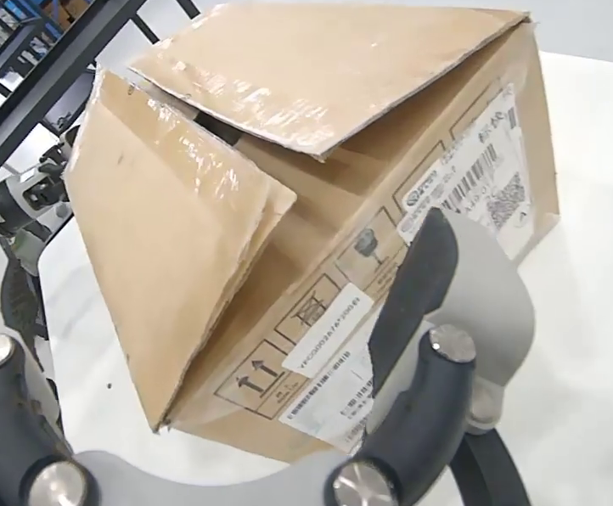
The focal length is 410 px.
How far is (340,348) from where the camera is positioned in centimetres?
21.2

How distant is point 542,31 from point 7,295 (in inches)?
58.44

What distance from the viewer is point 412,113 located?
18.4cm

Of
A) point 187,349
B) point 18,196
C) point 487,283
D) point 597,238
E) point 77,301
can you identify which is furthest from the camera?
point 77,301

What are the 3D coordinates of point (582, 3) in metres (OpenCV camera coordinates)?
(0.787, -0.693, 1.177)

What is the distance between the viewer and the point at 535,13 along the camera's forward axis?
48.97 inches

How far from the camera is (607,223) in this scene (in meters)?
0.29

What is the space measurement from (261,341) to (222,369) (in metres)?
0.02

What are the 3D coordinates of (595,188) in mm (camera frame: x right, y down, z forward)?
(190, -41, 298)

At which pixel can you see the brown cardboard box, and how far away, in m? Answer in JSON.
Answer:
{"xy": [380, 188], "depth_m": 0.176}

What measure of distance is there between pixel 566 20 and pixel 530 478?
4.441 ft

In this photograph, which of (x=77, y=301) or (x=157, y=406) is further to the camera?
(x=77, y=301)

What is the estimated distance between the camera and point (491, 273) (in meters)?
0.09

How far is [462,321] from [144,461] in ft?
1.24

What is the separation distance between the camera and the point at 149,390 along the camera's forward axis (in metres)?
0.18

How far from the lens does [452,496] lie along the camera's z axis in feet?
0.87

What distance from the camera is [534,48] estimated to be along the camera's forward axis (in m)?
0.19

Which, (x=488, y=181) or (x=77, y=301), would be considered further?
(x=77, y=301)
